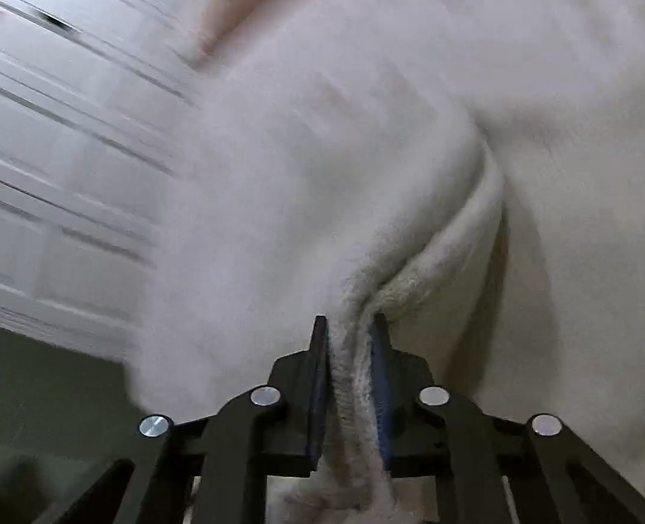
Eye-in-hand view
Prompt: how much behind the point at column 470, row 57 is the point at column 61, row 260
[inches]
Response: ~32.0 inches.

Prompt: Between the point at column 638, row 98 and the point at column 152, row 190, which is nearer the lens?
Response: The point at column 638, row 98.

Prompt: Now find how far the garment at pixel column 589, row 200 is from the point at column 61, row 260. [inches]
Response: ~55.8 inches.

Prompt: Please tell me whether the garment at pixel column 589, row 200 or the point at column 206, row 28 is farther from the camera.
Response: The point at column 206, row 28.

